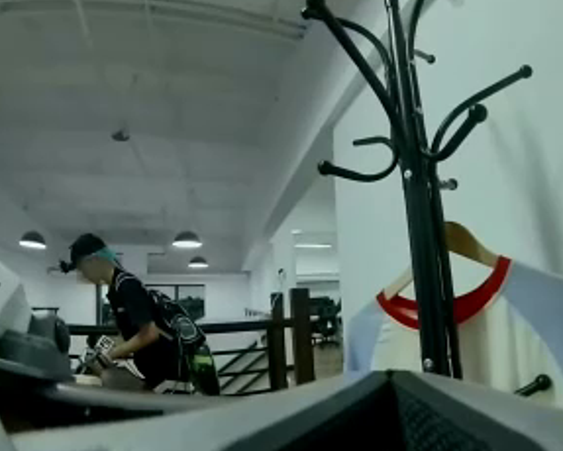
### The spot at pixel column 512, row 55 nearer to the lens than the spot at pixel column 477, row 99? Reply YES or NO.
NO

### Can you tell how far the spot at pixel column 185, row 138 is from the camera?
14.3 feet

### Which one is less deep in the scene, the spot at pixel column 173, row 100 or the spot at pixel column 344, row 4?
the spot at pixel column 344, row 4

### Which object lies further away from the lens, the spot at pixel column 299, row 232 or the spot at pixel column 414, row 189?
the spot at pixel column 299, row 232

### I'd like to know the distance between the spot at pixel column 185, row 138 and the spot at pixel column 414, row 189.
14.6 feet

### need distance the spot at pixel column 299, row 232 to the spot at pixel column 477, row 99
16.6 feet

